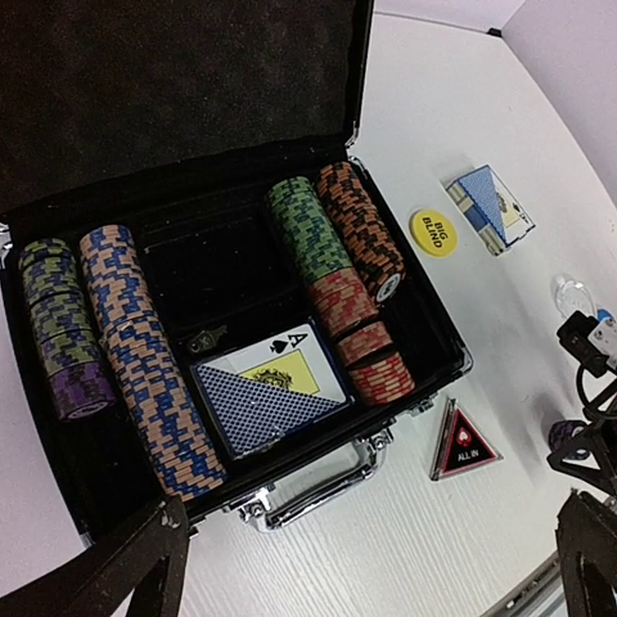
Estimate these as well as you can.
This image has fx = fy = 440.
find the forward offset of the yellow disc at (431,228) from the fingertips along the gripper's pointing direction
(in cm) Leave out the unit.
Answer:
34.4
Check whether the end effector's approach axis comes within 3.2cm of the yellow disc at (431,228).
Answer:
no
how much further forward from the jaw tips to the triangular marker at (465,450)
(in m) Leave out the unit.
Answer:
0.192
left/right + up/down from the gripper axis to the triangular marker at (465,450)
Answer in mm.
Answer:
right: 74 / down: 166
